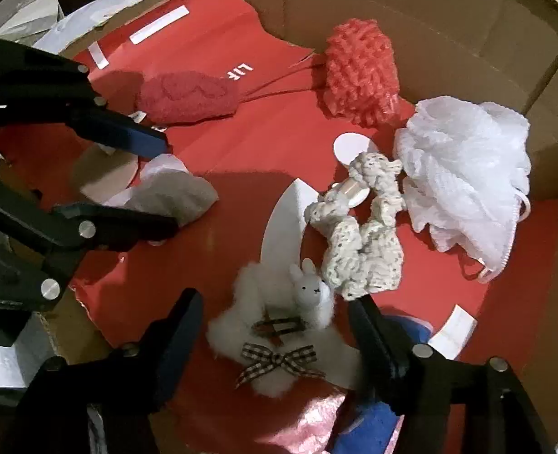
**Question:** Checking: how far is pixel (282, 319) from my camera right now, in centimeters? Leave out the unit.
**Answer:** 12

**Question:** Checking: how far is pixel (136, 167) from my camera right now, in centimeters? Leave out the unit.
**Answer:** 15

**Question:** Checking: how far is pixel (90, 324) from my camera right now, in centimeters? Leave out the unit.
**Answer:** 11

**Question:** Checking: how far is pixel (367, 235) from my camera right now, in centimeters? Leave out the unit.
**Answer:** 11

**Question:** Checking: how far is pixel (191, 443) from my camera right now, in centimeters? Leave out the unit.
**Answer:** 9

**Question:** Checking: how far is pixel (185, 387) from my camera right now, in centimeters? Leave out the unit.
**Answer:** 11

